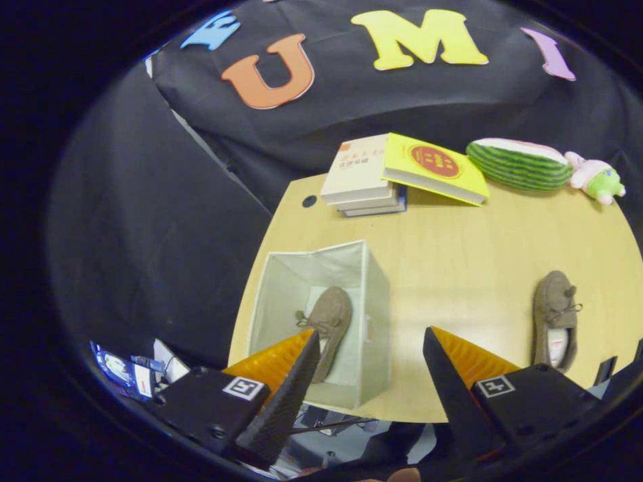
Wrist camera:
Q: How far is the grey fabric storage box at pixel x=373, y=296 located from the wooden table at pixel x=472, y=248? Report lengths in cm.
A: 25.9
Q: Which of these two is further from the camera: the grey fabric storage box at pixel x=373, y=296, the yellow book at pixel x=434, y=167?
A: yellow book
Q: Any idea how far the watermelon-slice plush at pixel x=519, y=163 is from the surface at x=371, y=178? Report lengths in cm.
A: 35.5
